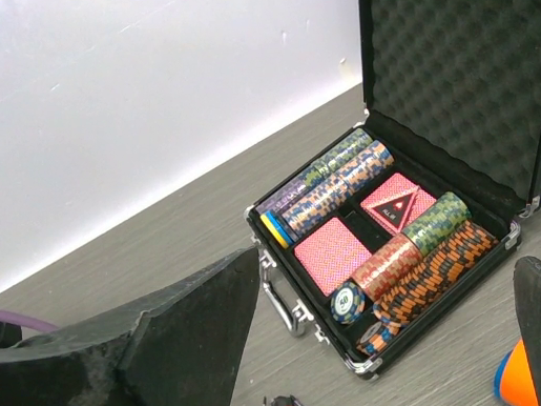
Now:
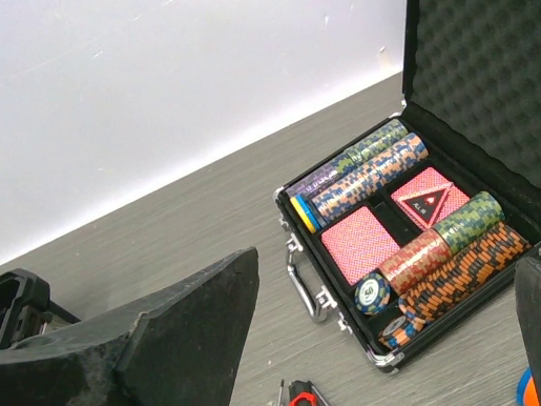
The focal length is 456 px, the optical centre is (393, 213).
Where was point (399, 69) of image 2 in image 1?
[360, 80]
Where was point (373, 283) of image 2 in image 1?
[347, 292]
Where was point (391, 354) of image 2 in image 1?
[369, 361]
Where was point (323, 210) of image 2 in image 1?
[293, 225]
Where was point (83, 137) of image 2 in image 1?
[47, 172]
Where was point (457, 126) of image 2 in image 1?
[419, 131]
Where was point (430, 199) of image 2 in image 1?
[398, 204]
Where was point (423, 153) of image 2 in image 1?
[389, 159]
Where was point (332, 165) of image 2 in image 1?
[300, 179]
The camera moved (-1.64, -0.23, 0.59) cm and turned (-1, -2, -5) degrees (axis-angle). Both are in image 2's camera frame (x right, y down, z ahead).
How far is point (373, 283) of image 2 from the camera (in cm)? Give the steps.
In image 1: (347, 292)
Lens distortion: small
With the camera's turn undone = (347, 292) rotated by (1, 2, 5) degrees = (357, 280)
Disparity in x = 357 - 373 = -16 px
Pixels from centre = 357 - 393 = -36 px
Depth = (focal length × move right - pixels from centre × move ahead) / disparity = (456 × (-1.64) - (-36) × 0.59) / (-16) = (-747.84 - (-21.24)) / (-16) = -726.6 / (-16) = 45.4 cm
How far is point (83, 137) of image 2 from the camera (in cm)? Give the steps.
In image 1: (47, 172)
Lens distortion: small
With the camera's turn undone = (47, 172) rotated by (1, 2, 5) degrees = (76, 136)
Disparity in x = 76 - 83 = -7 px, too small to triangulate
Depth ≈ 70.0 cm
